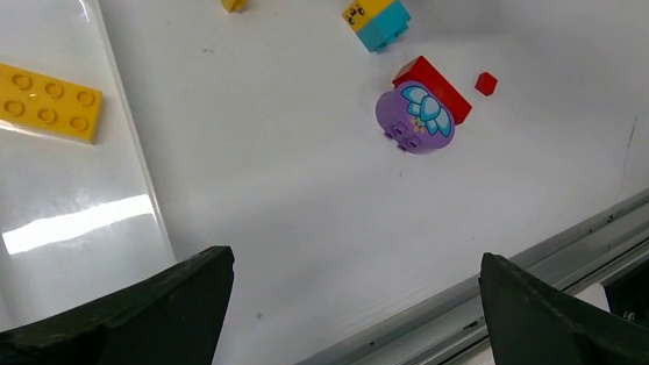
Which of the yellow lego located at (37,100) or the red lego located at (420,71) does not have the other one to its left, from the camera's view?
the yellow lego

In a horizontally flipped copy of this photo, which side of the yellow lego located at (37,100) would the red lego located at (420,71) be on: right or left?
left

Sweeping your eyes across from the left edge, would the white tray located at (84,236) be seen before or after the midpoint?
before

